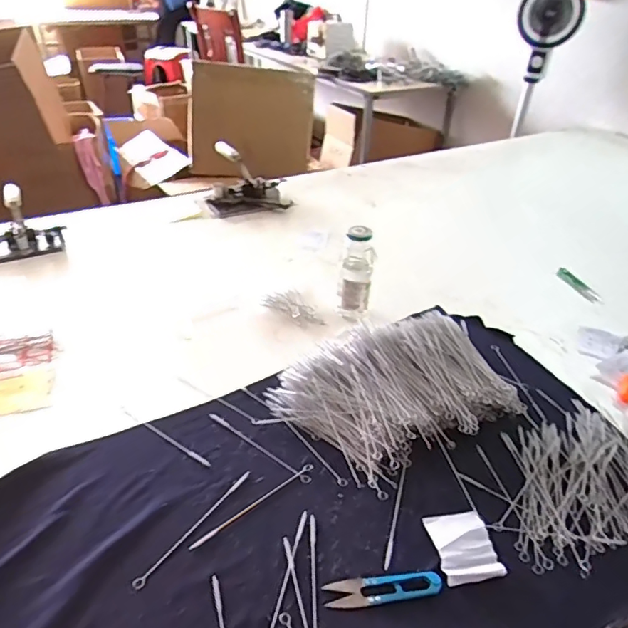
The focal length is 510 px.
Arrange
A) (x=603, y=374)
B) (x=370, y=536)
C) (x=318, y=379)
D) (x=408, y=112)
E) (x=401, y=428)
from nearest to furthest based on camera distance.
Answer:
(x=370, y=536) → (x=401, y=428) → (x=318, y=379) → (x=603, y=374) → (x=408, y=112)

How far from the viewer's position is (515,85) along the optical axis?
201.5 centimetres

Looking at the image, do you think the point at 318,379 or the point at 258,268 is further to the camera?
the point at 258,268

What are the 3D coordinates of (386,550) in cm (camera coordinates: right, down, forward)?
(7.9, 25.6, 55.5)

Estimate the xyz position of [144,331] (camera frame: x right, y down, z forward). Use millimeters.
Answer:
(-271, 28, 819)

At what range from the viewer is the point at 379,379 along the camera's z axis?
706mm

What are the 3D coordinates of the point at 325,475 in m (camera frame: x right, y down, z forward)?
(0.014, 0.199, 0.630)

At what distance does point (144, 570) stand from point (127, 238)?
0.76 meters

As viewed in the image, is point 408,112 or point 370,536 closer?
point 370,536

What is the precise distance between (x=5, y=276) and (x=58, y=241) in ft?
0.40

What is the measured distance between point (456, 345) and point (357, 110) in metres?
1.71

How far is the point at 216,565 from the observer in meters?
0.53

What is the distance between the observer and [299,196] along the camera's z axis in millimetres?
1273

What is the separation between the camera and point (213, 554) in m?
0.54

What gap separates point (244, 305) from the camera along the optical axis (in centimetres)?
89.4

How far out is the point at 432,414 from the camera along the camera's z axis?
2.201 feet

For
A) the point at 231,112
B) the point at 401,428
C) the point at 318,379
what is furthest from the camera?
the point at 231,112

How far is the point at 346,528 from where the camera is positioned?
0.58 meters

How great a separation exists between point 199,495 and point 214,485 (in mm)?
21

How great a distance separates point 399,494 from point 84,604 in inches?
13.71

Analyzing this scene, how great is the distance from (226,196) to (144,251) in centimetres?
24.4

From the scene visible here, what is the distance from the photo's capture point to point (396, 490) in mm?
610

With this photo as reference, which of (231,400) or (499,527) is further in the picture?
(231,400)
